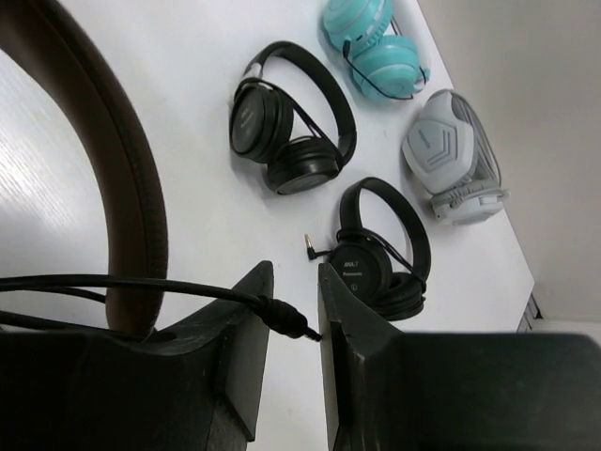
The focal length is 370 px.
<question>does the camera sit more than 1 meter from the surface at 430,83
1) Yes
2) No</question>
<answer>2</answer>
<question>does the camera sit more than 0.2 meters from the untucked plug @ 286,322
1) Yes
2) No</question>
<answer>2</answer>
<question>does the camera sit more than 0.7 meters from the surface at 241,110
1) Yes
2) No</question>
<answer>2</answer>
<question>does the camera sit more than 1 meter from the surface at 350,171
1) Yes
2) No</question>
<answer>2</answer>
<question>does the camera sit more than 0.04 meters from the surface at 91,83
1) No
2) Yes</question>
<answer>2</answer>
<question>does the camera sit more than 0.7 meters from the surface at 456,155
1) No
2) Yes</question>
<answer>1</answer>
